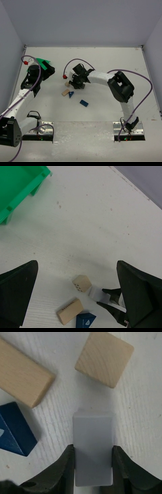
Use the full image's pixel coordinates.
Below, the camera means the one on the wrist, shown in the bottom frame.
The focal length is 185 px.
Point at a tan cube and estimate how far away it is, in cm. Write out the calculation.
Location: (104, 356)
Endpoints: (93, 378), (114, 336)
Apparent size = sqrt((114 - 93)^2 + (378 - 336)^2) = 47 px
Physical size: about 3.0 cm
Distance from the camera = focal length * physical size / apparent size = 185 * 3.0 / 47 = 11.8 cm
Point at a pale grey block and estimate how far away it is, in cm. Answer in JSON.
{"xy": [93, 448], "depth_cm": 13.8}
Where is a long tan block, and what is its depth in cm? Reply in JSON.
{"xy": [7, 365], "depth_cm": 13.2}
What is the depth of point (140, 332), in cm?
14.3
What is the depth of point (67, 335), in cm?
14.2
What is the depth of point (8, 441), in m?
0.129
